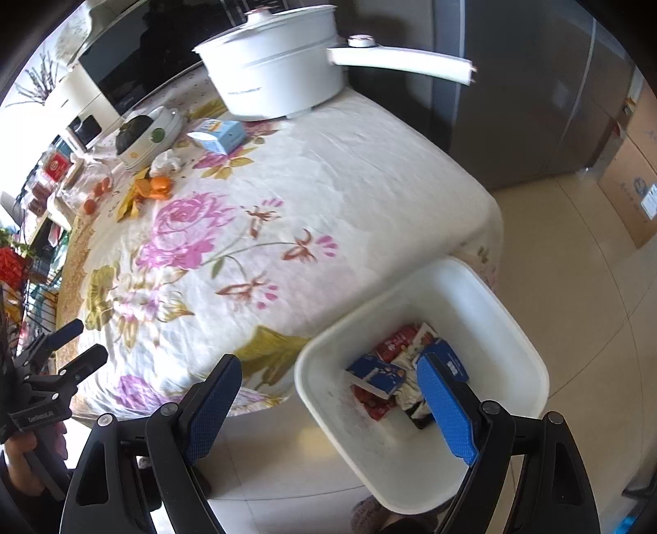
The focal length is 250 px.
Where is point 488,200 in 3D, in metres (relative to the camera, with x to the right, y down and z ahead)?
(0.165, -0.092, 0.216)

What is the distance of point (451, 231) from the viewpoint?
0.212m

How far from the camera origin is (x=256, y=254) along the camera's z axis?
0.785 feet

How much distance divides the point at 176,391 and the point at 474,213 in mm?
367

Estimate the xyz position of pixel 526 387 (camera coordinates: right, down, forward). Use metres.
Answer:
(0.225, 0.114, 0.210)

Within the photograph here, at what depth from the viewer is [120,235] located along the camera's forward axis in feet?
1.061

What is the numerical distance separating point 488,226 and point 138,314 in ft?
1.352

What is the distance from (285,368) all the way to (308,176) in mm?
230

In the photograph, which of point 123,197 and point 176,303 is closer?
point 176,303

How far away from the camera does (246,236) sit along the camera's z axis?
0.822 feet

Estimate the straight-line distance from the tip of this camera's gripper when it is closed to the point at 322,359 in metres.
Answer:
0.152

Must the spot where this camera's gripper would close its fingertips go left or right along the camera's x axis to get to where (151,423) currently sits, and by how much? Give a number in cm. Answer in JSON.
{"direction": "left", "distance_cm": 5.8}

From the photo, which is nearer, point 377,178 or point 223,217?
point 377,178

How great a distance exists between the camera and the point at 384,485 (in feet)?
0.646

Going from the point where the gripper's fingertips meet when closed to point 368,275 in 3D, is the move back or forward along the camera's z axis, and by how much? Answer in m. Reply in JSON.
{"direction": "forward", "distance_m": 0.080}

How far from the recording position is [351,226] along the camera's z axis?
0.231 meters

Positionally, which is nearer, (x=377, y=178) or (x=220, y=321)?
(x=220, y=321)

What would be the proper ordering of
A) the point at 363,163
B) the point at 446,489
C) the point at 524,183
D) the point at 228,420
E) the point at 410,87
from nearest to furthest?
the point at 446,489
the point at 363,163
the point at 410,87
the point at 228,420
the point at 524,183

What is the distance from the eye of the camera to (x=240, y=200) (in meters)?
0.276

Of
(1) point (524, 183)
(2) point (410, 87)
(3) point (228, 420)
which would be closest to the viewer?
(2) point (410, 87)

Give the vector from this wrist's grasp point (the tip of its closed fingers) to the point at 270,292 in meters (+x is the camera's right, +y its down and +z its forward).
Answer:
(-0.054, -0.033, 0.090)

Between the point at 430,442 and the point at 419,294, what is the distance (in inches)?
9.78

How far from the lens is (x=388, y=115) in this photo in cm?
29.7

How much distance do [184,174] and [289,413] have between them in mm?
487

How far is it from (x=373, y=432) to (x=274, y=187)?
37.1 cm

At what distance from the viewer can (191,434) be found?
0.199 feet

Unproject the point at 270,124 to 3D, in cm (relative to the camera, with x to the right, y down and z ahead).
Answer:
(-9.5, -26.1, 33.4)
